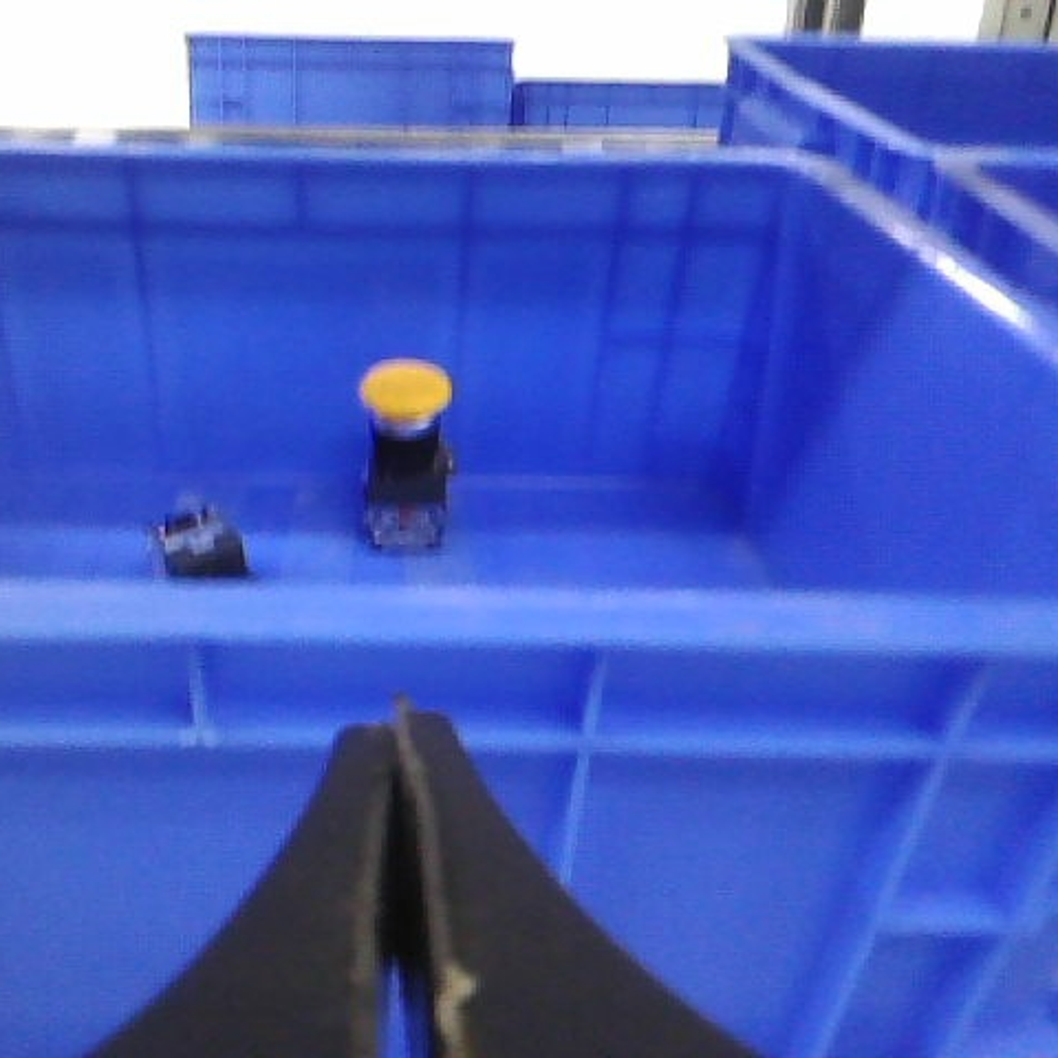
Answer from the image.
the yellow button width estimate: 3.5 cm
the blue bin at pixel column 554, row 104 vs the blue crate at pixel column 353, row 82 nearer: The blue crate
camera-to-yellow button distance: 41.4 cm
